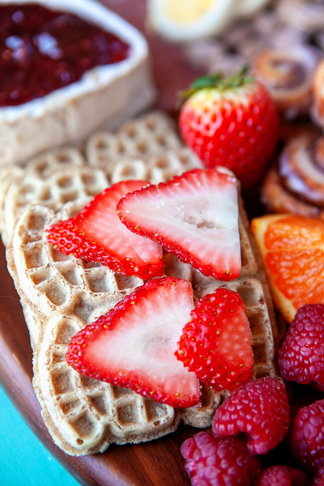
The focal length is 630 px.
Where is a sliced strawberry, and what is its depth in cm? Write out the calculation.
Location: (141, 343)
Endpoints: (102, 380), (191, 294)
Size in the image = √((191 - 102)² + (380 - 294)²) = 124 px
Real size ≈ 3.7 cm
Distance from the camera = focal length · real size / size in the image = 630 · 3.7 / 124 = 18.8 cm
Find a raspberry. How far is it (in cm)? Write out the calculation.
Location: (255, 414)
Endpoints: (214, 433), (287, 400)
Size in the image = √((287 - 214)² + (433 - 400)²) = 80 px
Real size ≈ 2.3 cm
Distance from the camera = focal length · real size / size in the image = 630 · 2.3 / 80 = 18.1 cm
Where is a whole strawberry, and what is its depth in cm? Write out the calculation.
Location: (230, 124)
Endpoints: (200, 77), (262, 173)
Size in the image = √((262 - 200)² + (173 - 77)²) = 114 px
Real size ≈ 4.4 cm
Distance from the camera = focal length · real size / size in the image = 630 · 4.4 / 114 = 24.3 cm
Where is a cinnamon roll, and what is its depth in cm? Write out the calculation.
Location: (288, 76)
Endpoints: (280, 49), (299, 114)
Size in the image = √((299 - 280)² + (114 - 49)²) = 68 px
Real size ≈ 3.1 cm
Distance from the camera = focal length · real size / size in the image = 630 · 3.1 / 68 = 28.7 cm
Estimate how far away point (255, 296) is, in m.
0.217
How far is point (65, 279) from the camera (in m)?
0.210
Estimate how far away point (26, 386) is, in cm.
20.4
